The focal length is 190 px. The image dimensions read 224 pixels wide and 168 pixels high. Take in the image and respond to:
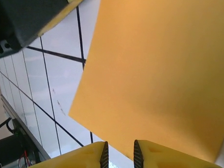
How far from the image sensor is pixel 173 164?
7.0 cm

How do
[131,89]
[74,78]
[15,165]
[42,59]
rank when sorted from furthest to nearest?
[15,165] > [42,59] > [74,78] > [131,89]

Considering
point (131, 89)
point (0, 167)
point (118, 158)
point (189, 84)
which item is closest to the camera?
point (189, 84)

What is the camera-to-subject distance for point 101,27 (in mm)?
135

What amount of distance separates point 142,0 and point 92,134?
0.445 ft

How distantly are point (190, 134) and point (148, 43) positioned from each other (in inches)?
2.08

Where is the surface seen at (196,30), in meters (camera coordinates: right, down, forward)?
(0.037, -0.023, 0.082)

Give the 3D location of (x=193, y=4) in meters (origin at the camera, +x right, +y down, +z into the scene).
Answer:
(0.035, -0.034, 0.080)

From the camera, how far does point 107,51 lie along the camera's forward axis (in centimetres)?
13.7

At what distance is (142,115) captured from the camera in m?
0.125

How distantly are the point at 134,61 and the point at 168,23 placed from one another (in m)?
0.033

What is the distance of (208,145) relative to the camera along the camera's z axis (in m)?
0.092

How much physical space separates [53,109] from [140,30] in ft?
0.646

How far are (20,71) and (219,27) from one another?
1.203 ft

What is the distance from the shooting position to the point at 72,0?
92 mm

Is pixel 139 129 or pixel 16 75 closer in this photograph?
pixel 139 129

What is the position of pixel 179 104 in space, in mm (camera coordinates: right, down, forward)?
(35, 10, 99)

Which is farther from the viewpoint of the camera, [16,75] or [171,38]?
[16,75]

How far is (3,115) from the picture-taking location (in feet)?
2.457

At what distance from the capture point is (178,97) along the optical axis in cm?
9.8

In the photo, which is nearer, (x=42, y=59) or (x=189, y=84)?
(x=189, y=84)

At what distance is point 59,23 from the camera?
0.606ft

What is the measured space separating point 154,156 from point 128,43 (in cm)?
7.0
